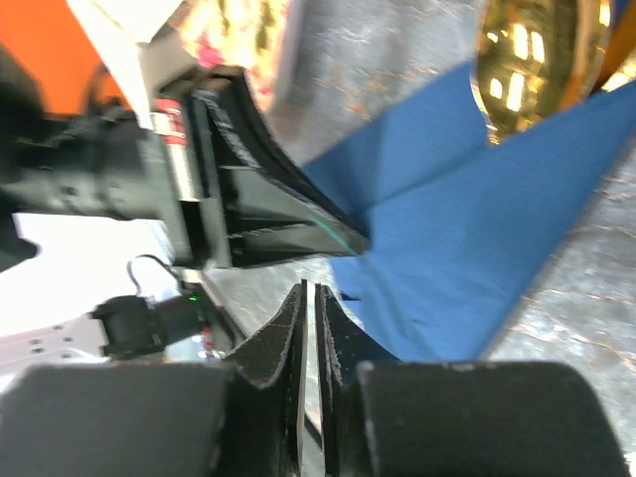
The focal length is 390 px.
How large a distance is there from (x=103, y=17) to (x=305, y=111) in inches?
5.20

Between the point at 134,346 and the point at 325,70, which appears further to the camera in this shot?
the point at 134,346

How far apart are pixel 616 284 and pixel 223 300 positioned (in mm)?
430

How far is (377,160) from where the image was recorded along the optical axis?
8.34 inches

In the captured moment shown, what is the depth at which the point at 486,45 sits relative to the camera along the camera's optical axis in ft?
0.477

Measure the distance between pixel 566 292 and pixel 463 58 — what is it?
4.00 inches

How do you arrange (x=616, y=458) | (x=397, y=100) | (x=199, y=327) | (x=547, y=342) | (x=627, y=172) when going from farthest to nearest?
(x=199, y=327), (x=397, y=100), (x=547, y=342), (x=627, y=172), (x=616, y=458)

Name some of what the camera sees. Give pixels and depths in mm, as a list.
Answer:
- gold spoon [537,65]: 134 mm

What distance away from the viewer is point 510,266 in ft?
0.532

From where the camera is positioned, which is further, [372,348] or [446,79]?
[446,79]

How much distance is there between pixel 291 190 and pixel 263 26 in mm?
133

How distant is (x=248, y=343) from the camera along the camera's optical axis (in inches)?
3.54

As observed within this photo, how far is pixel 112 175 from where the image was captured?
0.191 meters

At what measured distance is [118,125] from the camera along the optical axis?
0.640ft

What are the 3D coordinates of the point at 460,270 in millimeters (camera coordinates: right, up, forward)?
(68, -15, 183)

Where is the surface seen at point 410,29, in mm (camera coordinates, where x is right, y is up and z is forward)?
(43, 94, 173)

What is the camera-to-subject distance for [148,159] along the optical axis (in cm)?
17.2

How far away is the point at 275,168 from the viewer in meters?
0.199
